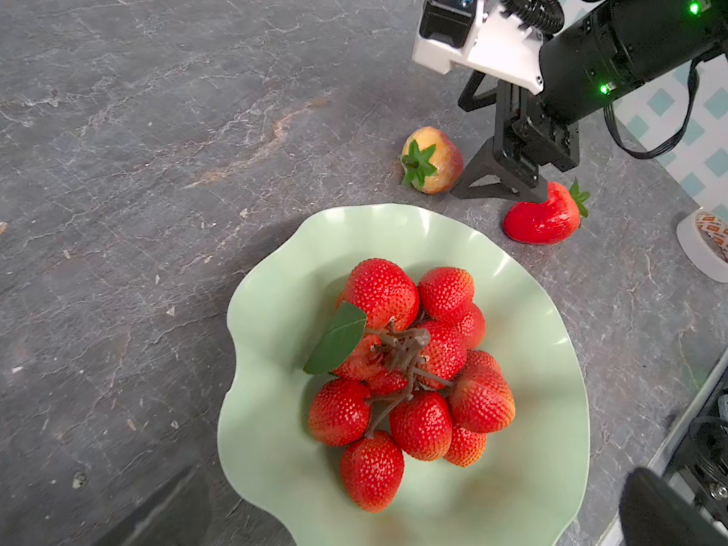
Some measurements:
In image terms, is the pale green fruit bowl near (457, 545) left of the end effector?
nope
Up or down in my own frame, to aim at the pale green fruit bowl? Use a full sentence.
To aim directly at the pale green fruit bowl, the end effector must shift, in its own camera frame, down.
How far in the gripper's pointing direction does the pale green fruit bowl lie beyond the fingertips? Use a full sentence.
Measured along the approach axis, the fingertips are short of the pale green fruit bowl by 7.5 centimetres.
